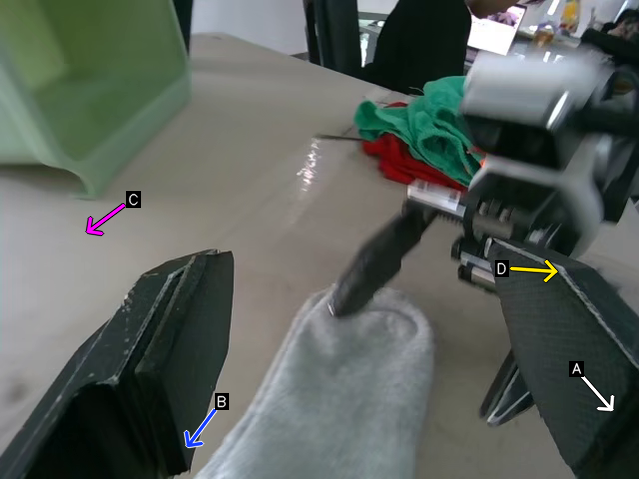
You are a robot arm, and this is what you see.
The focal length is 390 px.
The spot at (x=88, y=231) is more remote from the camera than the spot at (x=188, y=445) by 207 millimetres.
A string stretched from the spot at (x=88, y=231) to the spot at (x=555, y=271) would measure 288 millimetres.
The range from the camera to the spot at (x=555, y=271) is 73 millimetres.
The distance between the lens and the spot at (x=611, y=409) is 58 millimetres.
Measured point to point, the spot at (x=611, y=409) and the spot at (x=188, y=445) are 67 millimetres apart.
